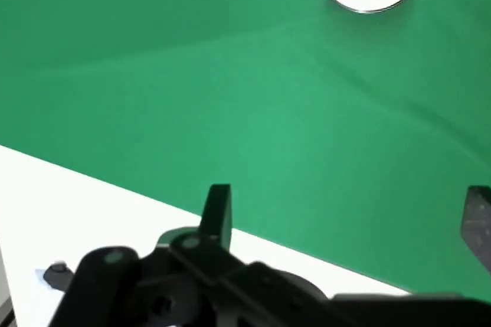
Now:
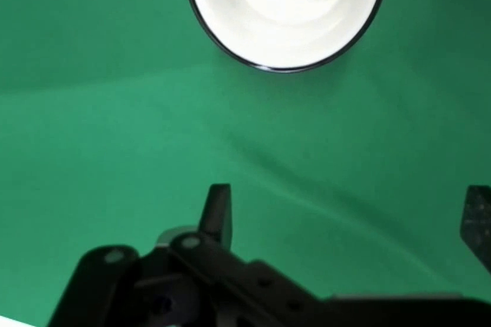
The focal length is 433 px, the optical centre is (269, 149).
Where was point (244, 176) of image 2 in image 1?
[338, 95]
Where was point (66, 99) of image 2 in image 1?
[222, 43]
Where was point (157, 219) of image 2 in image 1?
[277, 128]
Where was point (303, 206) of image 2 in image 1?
[381, 115]
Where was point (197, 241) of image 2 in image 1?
on the gripper
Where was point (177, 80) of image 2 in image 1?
[296, 26]
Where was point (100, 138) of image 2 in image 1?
[242, 70]
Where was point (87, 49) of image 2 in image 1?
[239, 8]
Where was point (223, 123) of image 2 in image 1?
[326, 55]
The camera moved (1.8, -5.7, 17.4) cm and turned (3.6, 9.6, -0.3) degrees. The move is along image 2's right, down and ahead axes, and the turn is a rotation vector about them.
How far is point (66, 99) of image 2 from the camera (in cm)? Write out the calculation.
Match in image 1: (222, 43)
Lens distortion: small
With the camera's turn undone = (222, 43) rotated by (-3.6, -9.6, 0.3) degrees = (148, 68)
Parallax in x = 148 - 66 = 82 px
Pixels from centre = 148 - 269 = -121 px
Depth = (focal length * move right - pixels from centre * move ahead) / parallax = (433 * 1.8 - (-121) * 17.4) / 82 = (779.4 - (-2105.4)) / 82 = 2884.8 / 82 = 35.2 cm
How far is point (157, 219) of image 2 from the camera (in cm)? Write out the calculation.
Match in image 1: (277, 128)
Lens distortion: small
With the camera's turn undone = (277, 128) rotated by (-3.6, -9.6, 0.3) degrees = (204, 155)
Parallax in y = 155 - 219 = -64 px
Pixels from centre = 155 - 149 = 6 px
Depth = (focal length * move down - pixels from centre * move ahead) / parallax = (433 * (-5.7) - 6 * 17.4) / (-64) = (-2468.1 - 104.4) / (-64) = -2572.5 / (-64) = 40.2 cm
